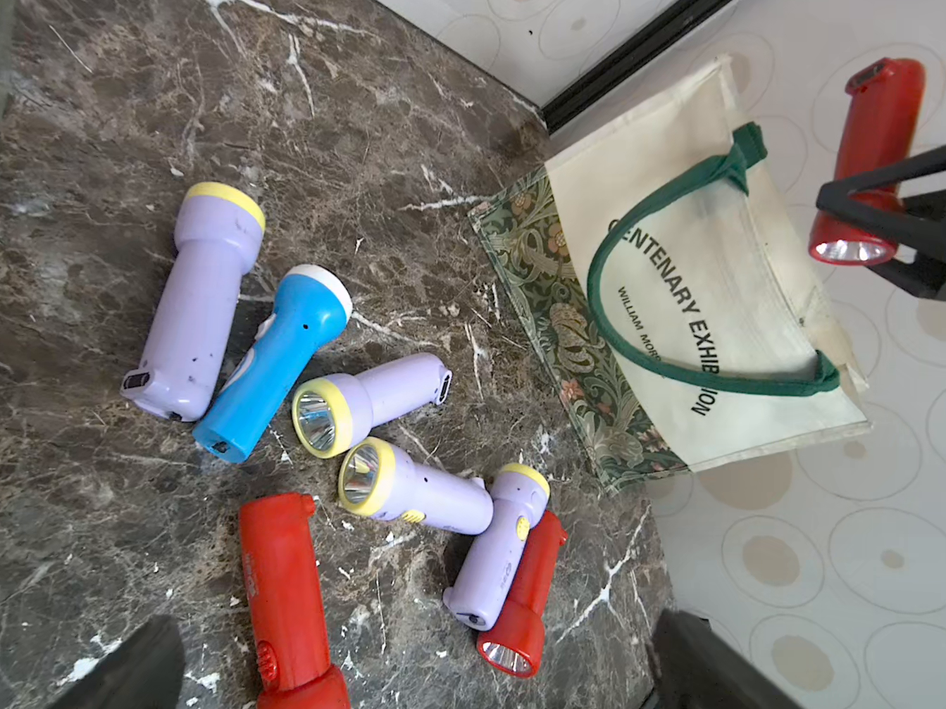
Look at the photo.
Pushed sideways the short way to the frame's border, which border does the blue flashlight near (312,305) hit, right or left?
left

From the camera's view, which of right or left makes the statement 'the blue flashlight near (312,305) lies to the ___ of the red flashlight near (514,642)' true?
left

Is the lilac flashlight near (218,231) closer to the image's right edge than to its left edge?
no

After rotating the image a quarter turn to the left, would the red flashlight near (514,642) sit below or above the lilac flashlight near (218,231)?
above

